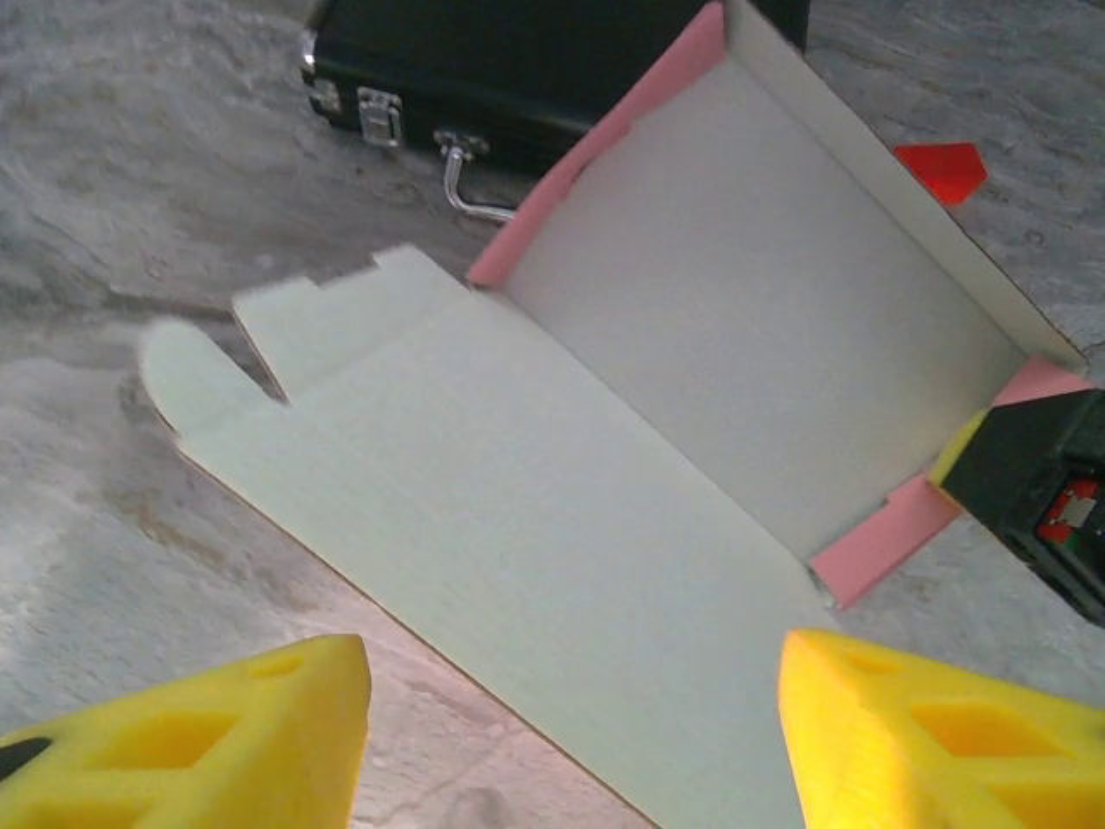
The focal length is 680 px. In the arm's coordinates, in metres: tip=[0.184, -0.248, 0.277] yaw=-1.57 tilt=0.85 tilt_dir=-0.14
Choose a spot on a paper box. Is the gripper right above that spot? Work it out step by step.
Paper box: at (691, 398)
Spot straight below the gripper: (488, 690)
Error right in the picture ≈ 0.077 m
Error up in the picture ≈ 0.114 m
Picture right, in the arm's axes = (cos(yaw), sin(yaw)) = (cos(-1.57), sin(-1.57)) = (0.001, -1.000)
Picture up, in the arm's axes = (-sin(yaw), cos(yaw)) = (1.000, 0.001)
Move = error right × picture right + error up × picture up = 0.077 × (0.001, -1.000) + 0.114 × (1.000, 0.001) = (0.114, -0.077) m
Target = tip + move = (0.184, -0.248) + (0.114, -0.077) = (0.298, -0.325) m
Length of the move = √(0.114² + (-0.077)²) = 0.138 m
Lined up (within 0.02 m)? 0.138 ≥ 0.02, so no
